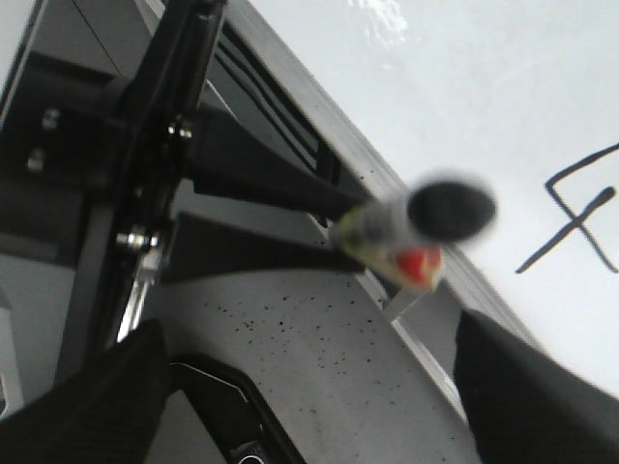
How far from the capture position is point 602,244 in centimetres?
21.5

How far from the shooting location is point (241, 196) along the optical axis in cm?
16.0

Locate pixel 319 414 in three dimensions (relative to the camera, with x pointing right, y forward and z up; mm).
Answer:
(14, 1061, -429)

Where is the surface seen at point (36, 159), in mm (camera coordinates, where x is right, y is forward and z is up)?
(-72, 123, 16)

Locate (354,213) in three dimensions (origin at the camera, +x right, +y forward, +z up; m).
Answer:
(0.013, 0.155, 0.003)

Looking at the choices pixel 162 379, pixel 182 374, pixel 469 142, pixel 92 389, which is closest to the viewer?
pixel 92 389

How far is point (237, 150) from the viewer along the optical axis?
14.8 cm

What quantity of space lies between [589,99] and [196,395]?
0.956 metres

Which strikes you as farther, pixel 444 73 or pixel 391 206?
pixel 444 73

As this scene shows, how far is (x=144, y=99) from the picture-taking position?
13.9 cm

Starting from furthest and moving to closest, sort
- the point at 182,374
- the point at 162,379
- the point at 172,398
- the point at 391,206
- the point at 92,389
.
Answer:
1. the point at 182,374
2. the point at 172,398
3. the point at 391,206
4. the point at 162,379
5. the point at 92,389

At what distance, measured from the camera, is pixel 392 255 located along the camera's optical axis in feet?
0.448

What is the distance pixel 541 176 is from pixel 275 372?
3.162 feet

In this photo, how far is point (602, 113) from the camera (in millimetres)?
207

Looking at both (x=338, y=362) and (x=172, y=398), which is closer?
(x=172, y=398)

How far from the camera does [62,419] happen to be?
0.233ft

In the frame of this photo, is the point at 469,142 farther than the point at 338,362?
No

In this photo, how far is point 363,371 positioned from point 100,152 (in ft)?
3.365

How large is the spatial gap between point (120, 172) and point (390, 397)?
102.1 centimetres

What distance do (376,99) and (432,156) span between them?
4.6 centimetres

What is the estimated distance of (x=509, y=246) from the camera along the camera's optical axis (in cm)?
23.8

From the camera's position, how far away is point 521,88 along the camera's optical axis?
8.78 inches
